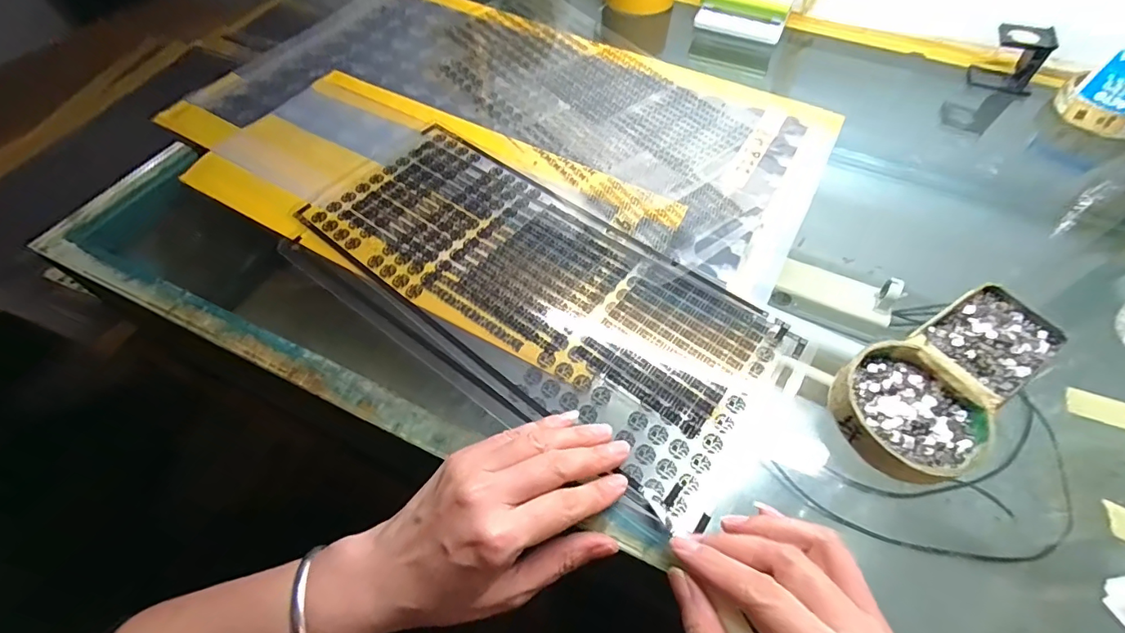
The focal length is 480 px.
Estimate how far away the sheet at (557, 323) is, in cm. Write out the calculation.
Endpoints: (351, 178), (721, 481)
Physical size ≈ 35.4 cm
Apparent size = √((721 - 351)² + (481 - 178)²) = 478 px
Distance = focal length × physical size / apparent size = 480 × 35.4 / 478 = 35.5 cm
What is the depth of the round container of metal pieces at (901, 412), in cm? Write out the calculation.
Endpoints: (845, 366), (970, 465)
Physical size ≈ 9.6 cm
Apparent size = √((970 - 845)² + (465 - 366)²) = 159 px
Distance = focal length × physical size / apparent size = 480 × 9.6 / 159 = 29.0 cm
